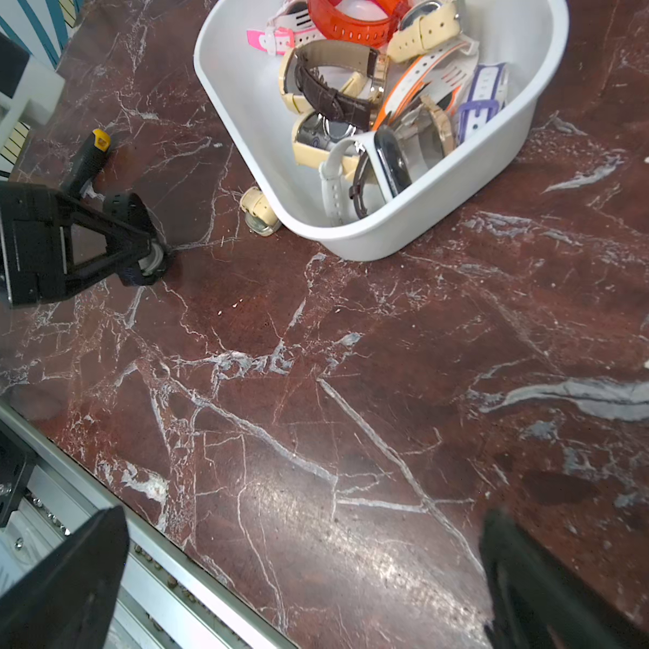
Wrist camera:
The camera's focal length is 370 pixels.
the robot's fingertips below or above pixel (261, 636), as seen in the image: above
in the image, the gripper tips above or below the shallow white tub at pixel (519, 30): below
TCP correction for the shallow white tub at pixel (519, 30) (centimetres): right by 11.7, up by 12.9
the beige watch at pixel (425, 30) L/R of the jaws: right
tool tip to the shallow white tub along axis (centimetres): 17.4
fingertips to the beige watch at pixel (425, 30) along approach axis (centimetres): 18.6
